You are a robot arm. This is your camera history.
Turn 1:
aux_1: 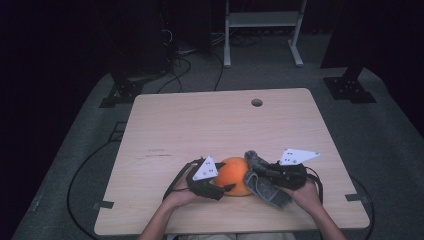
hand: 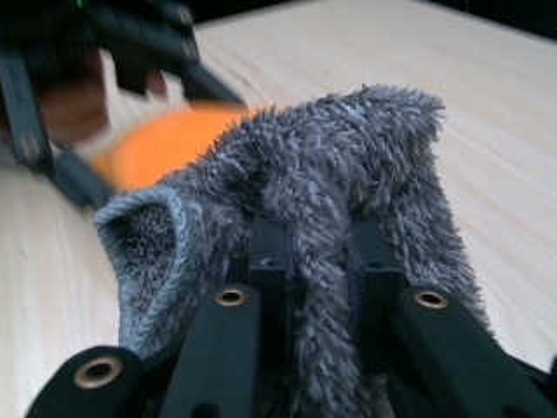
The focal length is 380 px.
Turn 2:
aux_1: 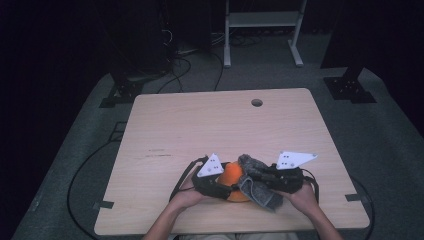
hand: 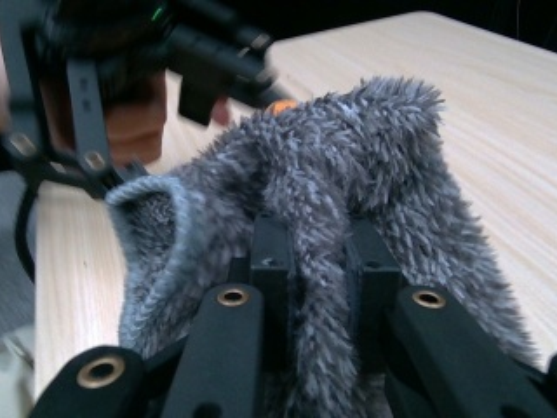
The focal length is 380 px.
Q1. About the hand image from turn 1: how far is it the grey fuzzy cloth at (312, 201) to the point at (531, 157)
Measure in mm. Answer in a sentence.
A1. The real-world distance between the grey fuzzy cloth at (312, 201) and the point at (531, 157) is approximately 284 millimeters.

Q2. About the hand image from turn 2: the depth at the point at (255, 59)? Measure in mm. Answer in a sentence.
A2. The z-distance from the camera to the point at (255, 59) is 176 millimeters.

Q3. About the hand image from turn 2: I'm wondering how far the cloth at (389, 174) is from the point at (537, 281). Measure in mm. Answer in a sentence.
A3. Measured point to point, the point at (537, 281) and the cloth at (389, 174) are 192 millimeters apart.

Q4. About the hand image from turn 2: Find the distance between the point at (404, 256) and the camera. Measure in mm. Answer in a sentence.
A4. The depth of the point at (404, 256) is 96 millimeters.

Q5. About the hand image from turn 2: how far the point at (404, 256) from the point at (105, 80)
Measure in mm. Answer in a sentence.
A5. The 3D distance between the point at (404, 256) and the point at (105, 80) comes to 134 millimeters.

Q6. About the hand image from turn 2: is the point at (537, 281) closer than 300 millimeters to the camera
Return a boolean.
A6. True

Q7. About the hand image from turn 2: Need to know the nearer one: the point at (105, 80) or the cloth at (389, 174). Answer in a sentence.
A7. Checking the point at (105, 80) against the cloth at (389, 174), the one with less depth is the cloth at (389, 174).

